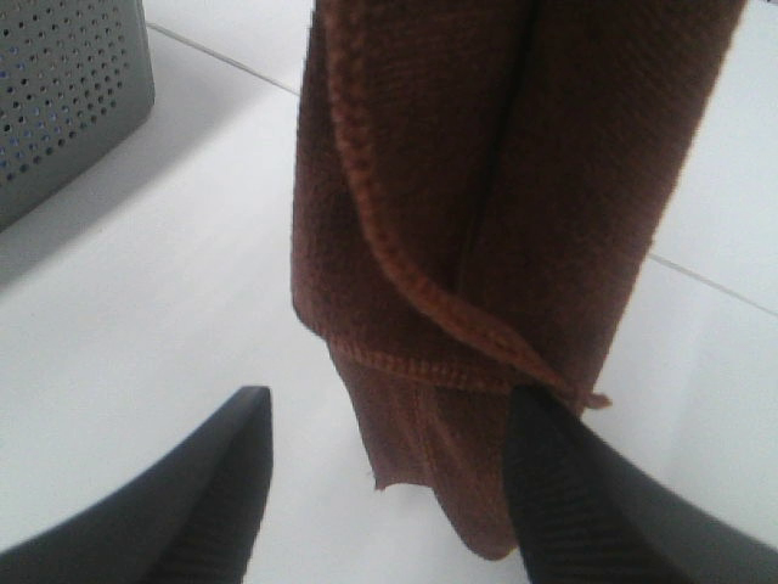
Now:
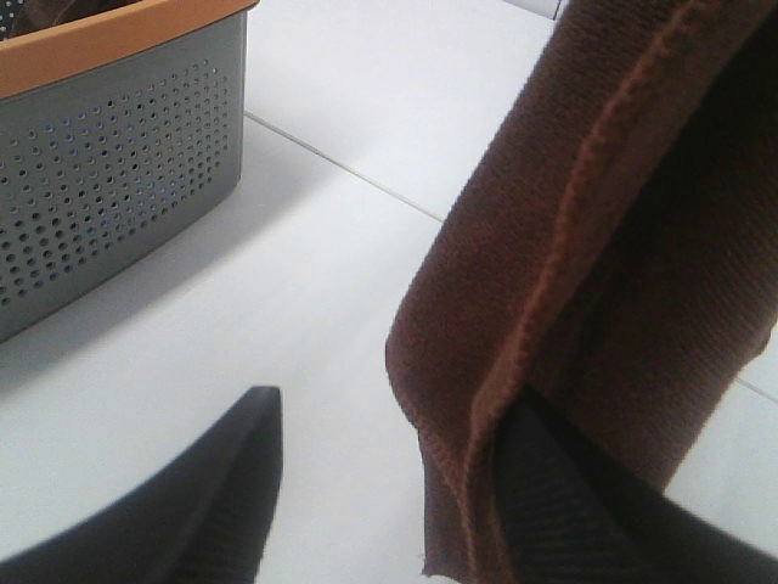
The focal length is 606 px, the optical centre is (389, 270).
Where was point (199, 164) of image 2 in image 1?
[96, 86]
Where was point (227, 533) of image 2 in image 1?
on the gripper
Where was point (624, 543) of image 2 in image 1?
on the gripper
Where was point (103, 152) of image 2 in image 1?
out of view
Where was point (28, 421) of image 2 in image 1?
out of view
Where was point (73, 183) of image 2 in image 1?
out of view
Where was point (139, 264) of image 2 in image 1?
[42, 205]
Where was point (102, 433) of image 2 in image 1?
[11, 392]
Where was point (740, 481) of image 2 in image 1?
[704, 376]
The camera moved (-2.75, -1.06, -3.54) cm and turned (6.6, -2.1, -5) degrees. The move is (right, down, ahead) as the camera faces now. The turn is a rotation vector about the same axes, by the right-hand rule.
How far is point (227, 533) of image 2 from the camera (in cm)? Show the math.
Match in image 1: it moves with the camera, so can't triangulate
Depth by eye: about 8.4 cm
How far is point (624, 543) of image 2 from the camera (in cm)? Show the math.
Match in image 1: it moves with the camera, so can't triangulate
Depth by eye: about 6.8 cm
